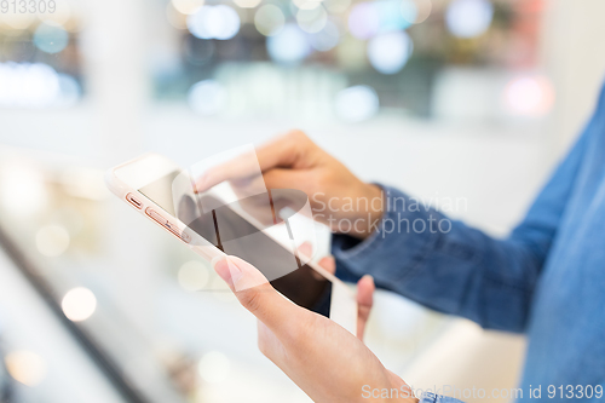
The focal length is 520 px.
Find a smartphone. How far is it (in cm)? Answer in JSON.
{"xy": [260, 253], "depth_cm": 27.0}
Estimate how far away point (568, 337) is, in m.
0.36
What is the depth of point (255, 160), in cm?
29.2
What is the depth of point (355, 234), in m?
0.35
